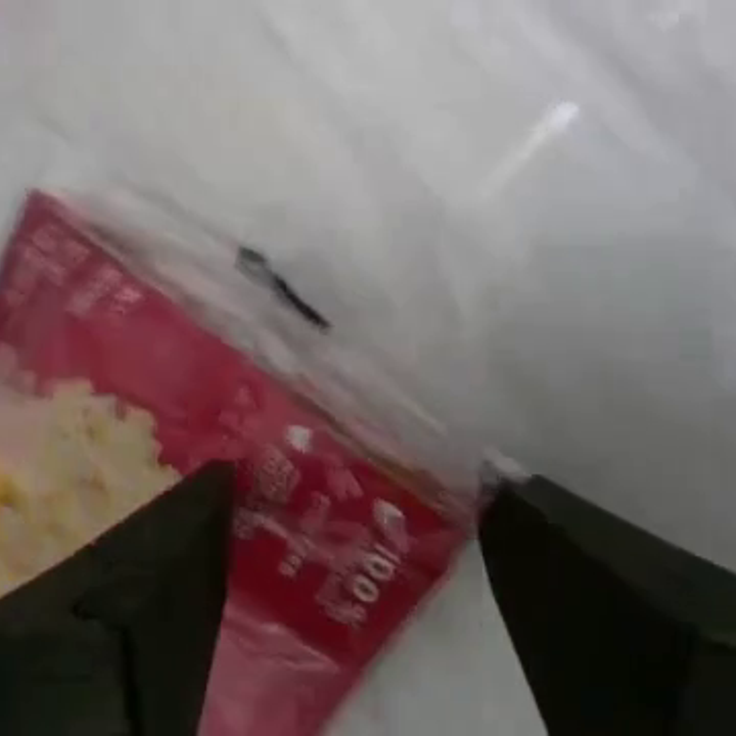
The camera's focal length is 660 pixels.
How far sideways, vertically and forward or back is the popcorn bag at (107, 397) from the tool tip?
Move the gripper 4.2 cm left, 1.1 cm up and 1.0 cm forward.

